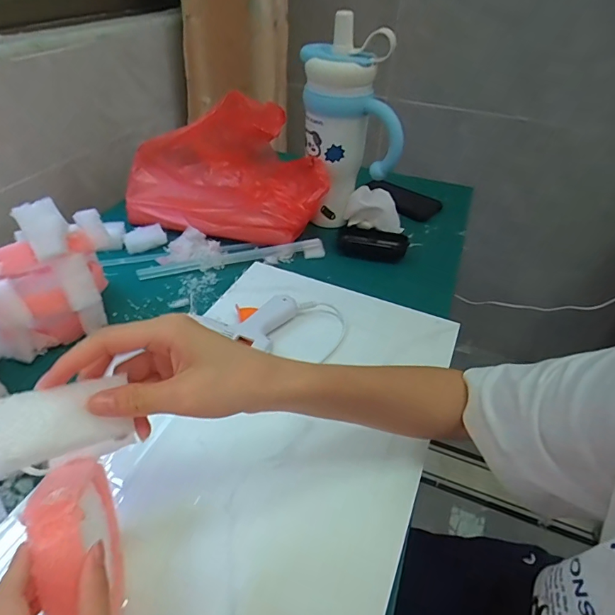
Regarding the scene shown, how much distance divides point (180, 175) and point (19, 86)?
28.3 cm

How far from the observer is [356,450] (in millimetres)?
404

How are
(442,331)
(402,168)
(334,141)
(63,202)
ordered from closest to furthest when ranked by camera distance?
(442,331) → (334,141) → (63,202) → (402,168)

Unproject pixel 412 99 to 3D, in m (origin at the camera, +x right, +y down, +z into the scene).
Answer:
(0.283, -0.559, 1.157)

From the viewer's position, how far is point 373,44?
0.566m

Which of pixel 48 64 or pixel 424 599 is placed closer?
pixel 424 599

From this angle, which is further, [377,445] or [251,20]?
[251,20]

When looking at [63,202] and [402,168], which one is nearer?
[63,202]

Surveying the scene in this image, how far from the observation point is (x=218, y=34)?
37.05 inches

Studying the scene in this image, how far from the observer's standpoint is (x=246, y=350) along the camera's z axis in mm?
261

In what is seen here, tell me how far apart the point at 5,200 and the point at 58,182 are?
0.105m

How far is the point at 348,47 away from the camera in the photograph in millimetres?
578

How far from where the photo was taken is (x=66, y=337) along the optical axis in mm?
500

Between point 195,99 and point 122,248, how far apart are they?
1.802 feet

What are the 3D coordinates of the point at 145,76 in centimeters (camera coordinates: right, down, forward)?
(-33.4, -47.8, 88.9)

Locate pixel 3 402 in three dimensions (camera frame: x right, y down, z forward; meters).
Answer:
(-0.148, 0.046, 0.209)

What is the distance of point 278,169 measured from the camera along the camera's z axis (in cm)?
67.3

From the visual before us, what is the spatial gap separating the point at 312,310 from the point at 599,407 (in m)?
0.339

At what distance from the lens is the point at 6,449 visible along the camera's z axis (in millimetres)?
203

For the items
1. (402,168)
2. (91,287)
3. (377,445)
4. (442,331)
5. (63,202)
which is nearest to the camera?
(377,445)

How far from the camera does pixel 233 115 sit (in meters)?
0.611

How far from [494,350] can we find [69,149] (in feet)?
4.514

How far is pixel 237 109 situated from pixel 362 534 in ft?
1.800
